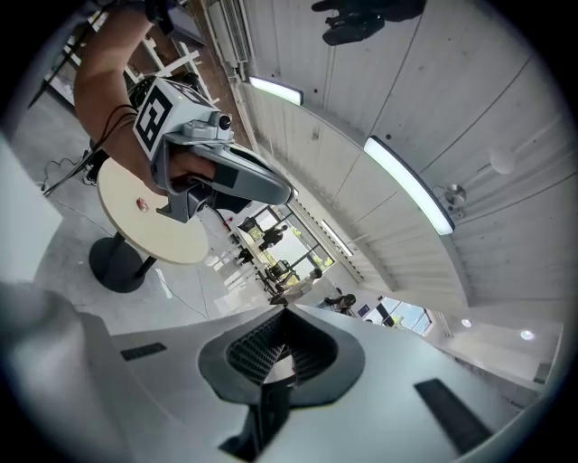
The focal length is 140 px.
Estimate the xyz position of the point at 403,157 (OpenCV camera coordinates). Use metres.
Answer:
(1.369, -0.908, 1.166)

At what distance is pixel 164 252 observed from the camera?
0.589 metres

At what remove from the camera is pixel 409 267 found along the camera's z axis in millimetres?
2143

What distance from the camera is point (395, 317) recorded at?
4.581m

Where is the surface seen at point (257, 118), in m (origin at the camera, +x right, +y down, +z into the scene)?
(-0.784, -3.380, 3.204)

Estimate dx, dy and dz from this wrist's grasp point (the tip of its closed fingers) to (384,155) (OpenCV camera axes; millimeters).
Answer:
(980, -848, 949)

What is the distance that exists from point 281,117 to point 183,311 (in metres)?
3.825

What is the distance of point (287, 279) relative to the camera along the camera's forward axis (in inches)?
186.79

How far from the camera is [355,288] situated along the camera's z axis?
4735mm

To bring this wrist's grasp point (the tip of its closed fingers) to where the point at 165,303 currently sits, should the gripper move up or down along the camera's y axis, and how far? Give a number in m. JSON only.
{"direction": "down", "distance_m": 0.648}

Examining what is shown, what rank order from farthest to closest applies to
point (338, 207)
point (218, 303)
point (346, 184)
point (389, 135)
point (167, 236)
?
1. point (338, 207)
2. point (346, 184)
3. point (218, 303)
4. point (389, 135)
5. point (167, 236)

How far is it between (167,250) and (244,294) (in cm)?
267.2

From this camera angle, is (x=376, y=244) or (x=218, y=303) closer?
(x=218, y=303)

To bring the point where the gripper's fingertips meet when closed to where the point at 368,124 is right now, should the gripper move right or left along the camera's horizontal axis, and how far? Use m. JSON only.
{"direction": "right", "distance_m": 1.024}

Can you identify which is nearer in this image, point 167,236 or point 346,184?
point 167,236

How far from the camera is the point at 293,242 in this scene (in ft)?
17.042

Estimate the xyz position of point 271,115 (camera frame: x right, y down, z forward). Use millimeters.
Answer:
(-329, -2908, 2660)

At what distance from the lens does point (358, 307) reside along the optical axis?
15.075 ft

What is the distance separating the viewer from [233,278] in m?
3.037

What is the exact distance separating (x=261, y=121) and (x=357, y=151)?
9.927ft

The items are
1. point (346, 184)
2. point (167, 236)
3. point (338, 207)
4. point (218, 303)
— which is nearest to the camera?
point (167, 236)

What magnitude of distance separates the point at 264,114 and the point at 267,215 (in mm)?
3401

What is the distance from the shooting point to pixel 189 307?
1.332 metres

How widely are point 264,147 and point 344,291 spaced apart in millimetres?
5737

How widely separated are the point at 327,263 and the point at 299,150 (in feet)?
12.805

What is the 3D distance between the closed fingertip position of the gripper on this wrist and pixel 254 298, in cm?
357.9

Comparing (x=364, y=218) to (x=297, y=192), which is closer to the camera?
(x=364, y=218)
